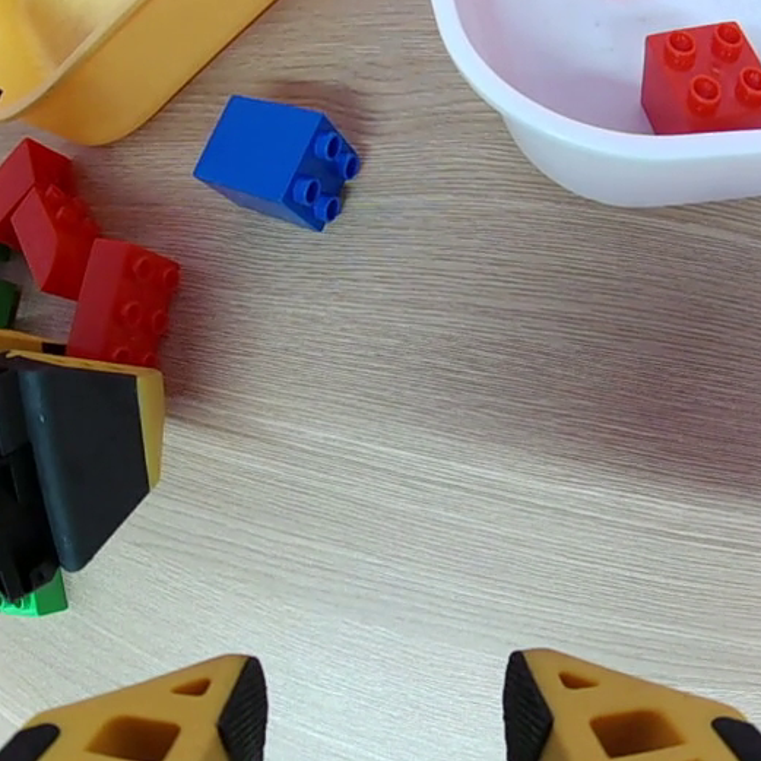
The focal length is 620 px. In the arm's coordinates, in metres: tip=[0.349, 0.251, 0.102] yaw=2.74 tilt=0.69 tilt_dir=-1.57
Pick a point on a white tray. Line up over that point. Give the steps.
White tray: pixel (545, 22)
Going straight down, the gripper lands at: (479, 581)
Offset right in the image ~ 0.036 m
Offset up in the image ~ 0.186 m
Image right, in the arm's axes = (cos(yaw), sin(yaw)) = (cos(2.74), sin(2.74)) = (-0.920, 0.391)
Image up, in the arm's axes = (-sin(yaw), cos(yaw)) = (-0.391, -0.920)
Move = offset right * image right + offset up * image up = 0.036 * (-0.920, 0.391) + 0.186 * (-0.391, -0.920) = (-0.106, -0.157) m
Goal = tip + move = (0.349, 0.251) + (-0.106, -0.157) = (0.243, 0.094) m
Distance to move = sqrt((-0.106)**2 + (-0.157)**2) = 0.189 m
Already lined up (within 0.02 m)? 0.189 >= 0.02, so no
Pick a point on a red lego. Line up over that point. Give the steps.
Red lego: pixel (130, 282)
Going straight down, the gripper lands at: (479, 581)
Offset right in the image ~ -0.114 m
Offset up in the image ~ 0.098 m
Image right, in the arm's axes = (cos(yaw), sin(yaw)) = (cos(2.74), sin(2.74)) = (-0.920, 0.391)
Image up, in the arm's axes = (-sin(yaw), cos(yaw)) = (-0.391, -0.920)
Move = offset right * image right + offset up * image up = -0.114 * (-0.920, 0.391) + 0.098 * (-0.391, -0.920) = (0.067, -0.135) m
Goal = tip + move = (0.349, 0.251) + (0.067, -0.135) = (0.416, 0.116) m
Distance to move = sqrt(0.067**2 + (-0.135)**2) = 0.151 m
Already lined up (within 0.02 m)? 0.151 >= 0.02, so no
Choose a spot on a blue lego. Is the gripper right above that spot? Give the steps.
Blue lego: pixel (276, 158)
Going straight down, the gripper lands at: (479, 581)
Offset right in the image ~ -0.052 m
Offset up in the image ~ 0.129 m
Image right, in the arm's axes = (cos(yaw), sin(yaw)) = (cos(2.74), sin(2.74)) = (-0.920, 0.391)
Image up, in the arm's axes = (-sin(yaw), cos(yaw)) = (-0.391, -0.920)
Move = offset right * image right + offset up * image up = -0.052 * (-0.920, 0.391) + 0.129 * (-0.391, -0.920) = (-0.003, -0.139) m
Goal = tip + move = (0.349, 0.251) + (-0.003, -0.139) = (0.346, 0.112) m
Distance to move = sqrt((-0.003)**2 + (-0.139)**2) = 0.139 m
Lined up (within 0.02 m)? 0.139 >= 0.02, so no
